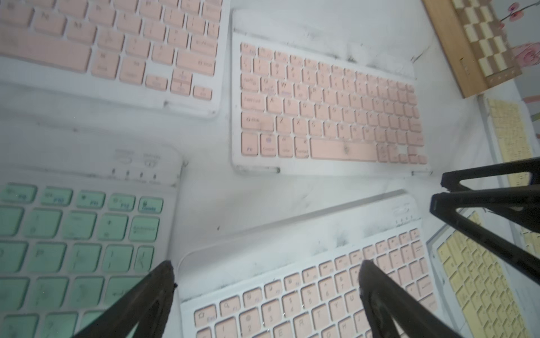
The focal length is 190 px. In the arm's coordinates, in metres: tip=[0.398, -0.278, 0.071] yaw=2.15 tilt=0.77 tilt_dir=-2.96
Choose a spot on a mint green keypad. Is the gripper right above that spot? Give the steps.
Mint green keypad: pixel (44, 230)
Where the gripper would land: (243, 251)
Gap right in the image ~ -0.117 m
Gap up in the image ~ 0.018 m
Image right, in the arm's axes = (cos(yaw), sin(yaw)) = (cos(2.15), sin(2.15)) = (-0.547, 0.837)
Image up, in the arm's axes = (-sin(yaw), cos(yaw)) = (-0.837, -0.547)
Move = gap right * image right + gap up * image up = -0.117 * (-0.547, 0.837) + 0.018 * (-0.837, -0.547) = (0.049, -0.108) m
Target = tip + move = (0.398, -0.278) + (0.049, -0.108) = (0.447, -0.386) m
Length of the move = sqrt(0.049**2 + (-0.108)**2) = 0.119 m
Lined up (within 0.02 m)? 0.119 >= 0.02, so no
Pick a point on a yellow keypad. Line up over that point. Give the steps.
Yellow keypad: pixel (473, 269)
Where the gripper would land: (243, 251)
Gap right in the image ~ 0.284 m
Gap up in the image ~ -0.037 m
Image right, in the arm's axes = (cos(yaw), sin(yaw)) = (cos(2.15), sin(2.15)) = (-0.547, 0.837)
Image up, in the arm's axes = (-sin(yaw), cos(yaw)) = (-0.837, -0.547)
Move = gap right * image right + gap up * image up = 0.284 * (-0.547, 0.837) + (-0.037) * (-0.837, -0.547) = (-0.124, 0.258) m
Target = tip + move = (0.398, -0.278) + (-0.124, 0.258) = (0.274, -0.020) m
Length of the move = sqrt((-0.124)**2 + 0.258**2) = 0.286 m
Lined up before the move (within 0.02 m)? 0.286 >= 0.02, so no
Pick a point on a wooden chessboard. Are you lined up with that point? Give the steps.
Wooden chessboard: pixel (482, 62)
Where the gripper would land: (243, 251)
Gap right in the image ~ 0.336 m
Gap up in the image ~ 0.222 m
Image right, in the arm's axes = (cos(yaw), sin(yaw)) = (cos(2.15), sin(2.15)) = (-0.547, 0.837)
Image up, in the arm's axes = (-sin(yaw), cos(yaw)) = (-0.837, -0.547)
Move = gap right * image right + gap up * image up = 0.336 * (-0.547, 0.837) + 0.222 * (-0.837, -0.547) = (-0.370, 0.160) m
Target = tip + move = (0.398, -0.278) + (-0.370, 0.160) = (0.028, -0.118) m
Length of the move = sqrt((-0.370)**2 + 0.160**2) = 0.403 m
Lined up (within 0.02 m)? 0.403 >= 0.02, so no
